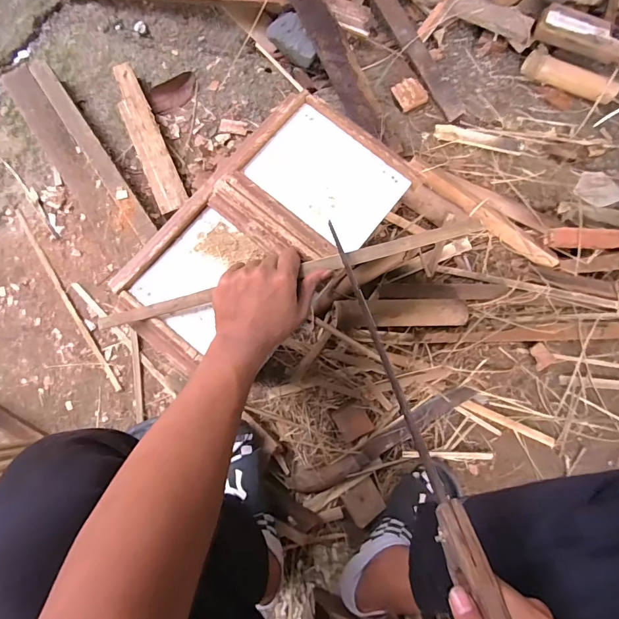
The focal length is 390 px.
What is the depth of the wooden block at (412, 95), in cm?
82.1
